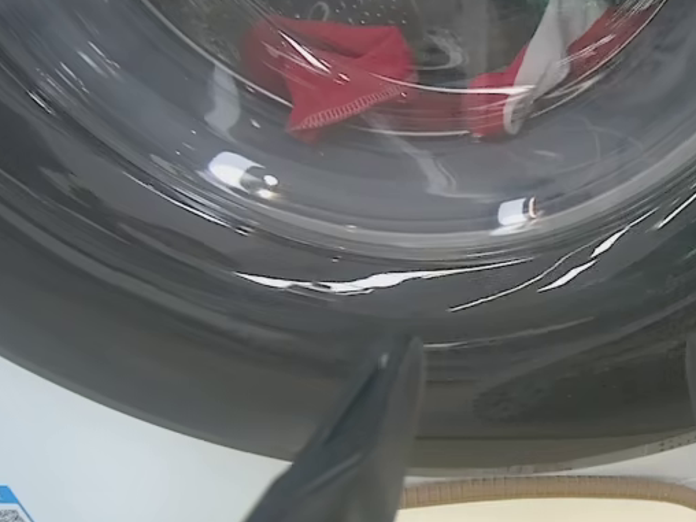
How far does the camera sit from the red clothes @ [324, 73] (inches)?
13.9 in

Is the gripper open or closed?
It looks closed

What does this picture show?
A dark gripper points at the round glass door of a white washing machine, with red and white fabric items visible inside the drum.

